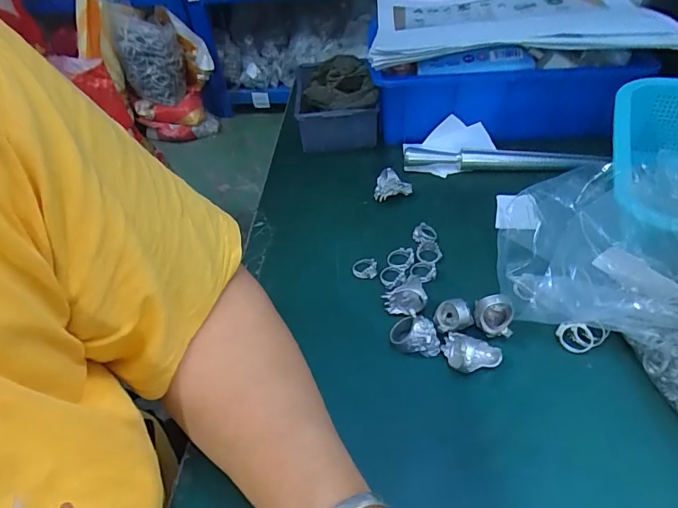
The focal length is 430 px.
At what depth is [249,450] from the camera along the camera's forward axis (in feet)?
0.725

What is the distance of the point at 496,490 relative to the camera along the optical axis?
0.254m

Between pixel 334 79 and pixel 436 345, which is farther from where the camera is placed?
pixel 334 79

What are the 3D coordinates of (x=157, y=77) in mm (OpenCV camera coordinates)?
(-1031, -1001, 2470)

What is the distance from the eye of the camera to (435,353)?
12.57 inches

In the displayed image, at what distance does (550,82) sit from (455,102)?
9.7 centimetres

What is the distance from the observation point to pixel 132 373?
22.9 cm

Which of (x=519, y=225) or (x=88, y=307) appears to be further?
(x=519, y=225)

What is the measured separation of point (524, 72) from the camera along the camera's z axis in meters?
0.447

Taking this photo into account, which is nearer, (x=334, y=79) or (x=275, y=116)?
(x=334, y=79)

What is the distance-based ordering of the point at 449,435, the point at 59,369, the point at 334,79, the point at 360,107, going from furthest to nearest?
the point at 334,79 > the point at 360,107 > the point at 449,435 > the point at 59,369

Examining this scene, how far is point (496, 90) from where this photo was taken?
45.5 centimetres

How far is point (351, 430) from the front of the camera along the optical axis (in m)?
0.290

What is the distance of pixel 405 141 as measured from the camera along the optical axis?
0.509 meters

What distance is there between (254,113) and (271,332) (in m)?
2.481

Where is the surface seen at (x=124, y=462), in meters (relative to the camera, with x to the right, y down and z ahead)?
(-0.094, 0.091, 0.190)

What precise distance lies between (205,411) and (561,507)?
207mm

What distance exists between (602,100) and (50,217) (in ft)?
1.675

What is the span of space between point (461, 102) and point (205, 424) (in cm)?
40.0

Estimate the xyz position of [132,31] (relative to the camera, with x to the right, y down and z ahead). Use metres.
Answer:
(-1.121, -1.204, 2.354)

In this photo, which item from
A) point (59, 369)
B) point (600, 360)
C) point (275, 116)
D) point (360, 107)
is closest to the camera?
point (59, 369)

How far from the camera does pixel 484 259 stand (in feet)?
1.219

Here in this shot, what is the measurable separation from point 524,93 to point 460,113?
0.222 feet
